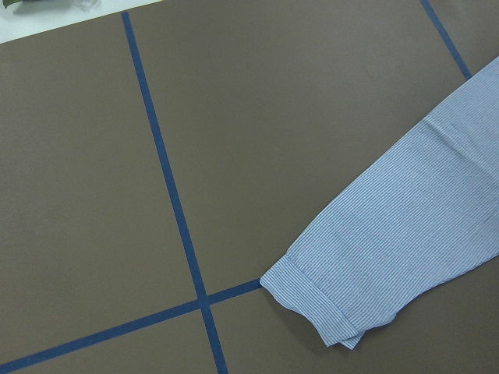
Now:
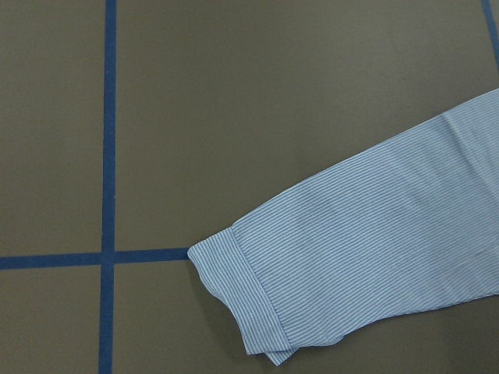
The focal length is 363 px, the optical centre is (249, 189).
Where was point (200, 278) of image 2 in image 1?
[275, 298]
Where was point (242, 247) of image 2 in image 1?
[298, 267]
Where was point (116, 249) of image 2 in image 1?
[208, 294]
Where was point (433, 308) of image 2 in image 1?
[462, 273]
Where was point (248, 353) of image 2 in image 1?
[327, 345]
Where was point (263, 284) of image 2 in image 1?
[322, 290]
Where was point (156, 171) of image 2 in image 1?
[219, 227]
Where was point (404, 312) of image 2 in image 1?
[438, 282]
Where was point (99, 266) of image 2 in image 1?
[199, 309]
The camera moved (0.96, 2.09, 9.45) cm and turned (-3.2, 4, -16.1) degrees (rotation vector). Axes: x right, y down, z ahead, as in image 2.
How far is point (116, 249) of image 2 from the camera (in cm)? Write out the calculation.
Match in image 1: (208, 294)
Lens distortion: small
Without the rotation = (208, 294) rotated by (3.2, -4, 16.1) degrees = (158, 255)
Disparity in x = 158 - 116 = 42 px
Pixels from centre = 158 - 249 = -91 px
Depth = (focal length * move right - pixels from centre * move ahead) / disparity = (363 * 0.96 - (-91) * 9.45) / 42 = (348.48 - (-859.95)) / 42 = 1208.43 / 42 = 28.8 cm
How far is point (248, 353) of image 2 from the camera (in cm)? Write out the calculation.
Match in image 1: (327, 345)
Lens distortion: small
Without the rotation = (327, 345) rotated by (3.2, -4, 16.1) degrees = (258, 332)
Disparity in y = 332 - 353 = -21 px
Pixels from centre = 332 - 189 = 143 px
Depth = (focal length * move down - pixels from centre * move ahead) / disparity = (363 * 2.09 - 143 * 9.45) / (-21) = (758.67 - 1351.35) / (-21) = -592.68 / (-21) = 28.2 cm
